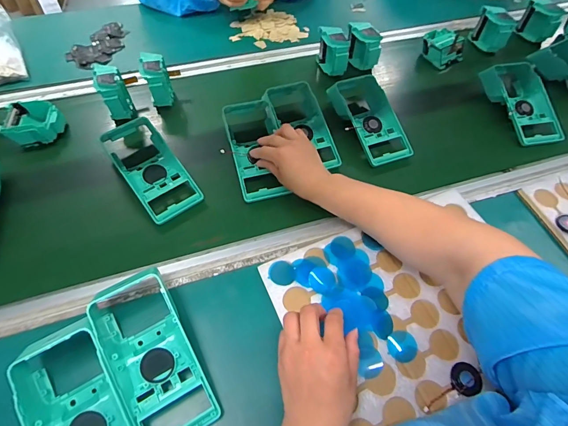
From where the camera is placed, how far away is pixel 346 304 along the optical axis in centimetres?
42.0

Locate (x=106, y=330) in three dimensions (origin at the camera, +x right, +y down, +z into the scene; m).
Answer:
(-0.206, 0.137, 0.399)

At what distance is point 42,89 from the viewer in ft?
2.271

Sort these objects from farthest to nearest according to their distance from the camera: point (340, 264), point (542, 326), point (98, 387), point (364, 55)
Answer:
point (364, 55) → point (340, 264) → point (98, 387) → point (542, 326)

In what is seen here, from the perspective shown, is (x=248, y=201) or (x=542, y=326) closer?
(x=542, y=326)

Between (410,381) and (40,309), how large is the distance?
0.460 m

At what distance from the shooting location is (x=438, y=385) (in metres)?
0.378

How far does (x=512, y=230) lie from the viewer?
1.677 feet

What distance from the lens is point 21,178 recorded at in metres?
0.558

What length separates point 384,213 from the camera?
1.339 ft

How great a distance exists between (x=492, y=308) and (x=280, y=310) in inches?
8.96

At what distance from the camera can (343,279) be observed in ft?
1.450

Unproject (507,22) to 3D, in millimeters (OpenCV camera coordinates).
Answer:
(485, -412, 728)

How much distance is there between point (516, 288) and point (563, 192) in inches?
13.81

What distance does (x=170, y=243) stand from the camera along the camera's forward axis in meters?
0.504

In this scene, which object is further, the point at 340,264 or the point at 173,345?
the point at 340,264

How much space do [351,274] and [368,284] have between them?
25 millimetres

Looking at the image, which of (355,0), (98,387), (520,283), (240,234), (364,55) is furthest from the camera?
(355,0)

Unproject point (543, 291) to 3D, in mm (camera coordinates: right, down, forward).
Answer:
(216, 65, 279)

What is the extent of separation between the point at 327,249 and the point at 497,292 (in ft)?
0.688

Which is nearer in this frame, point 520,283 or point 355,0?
point 520,283

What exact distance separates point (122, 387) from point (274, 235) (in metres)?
0.256

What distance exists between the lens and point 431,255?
0.385m
